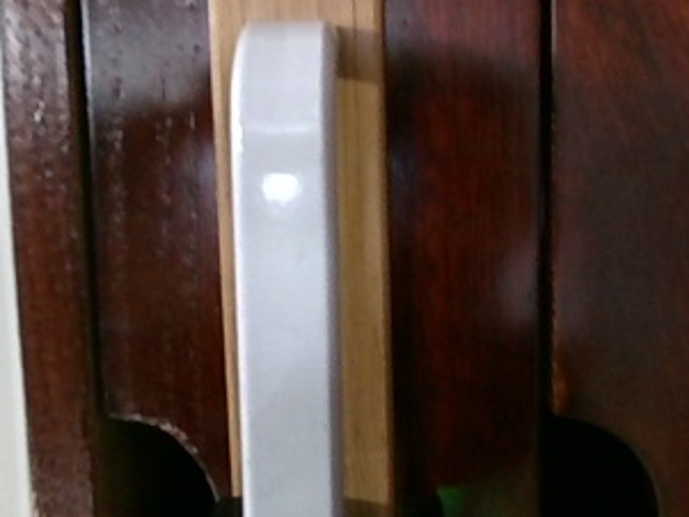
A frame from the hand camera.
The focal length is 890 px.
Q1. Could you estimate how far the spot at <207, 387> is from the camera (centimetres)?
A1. around 16.5 cm

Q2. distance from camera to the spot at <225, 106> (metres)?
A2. around 0.149 m

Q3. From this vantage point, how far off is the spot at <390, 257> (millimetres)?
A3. around 156 mm

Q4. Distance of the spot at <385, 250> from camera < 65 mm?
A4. no

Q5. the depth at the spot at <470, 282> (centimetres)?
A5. around 15.6 cm

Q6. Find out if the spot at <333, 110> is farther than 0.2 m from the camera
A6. no

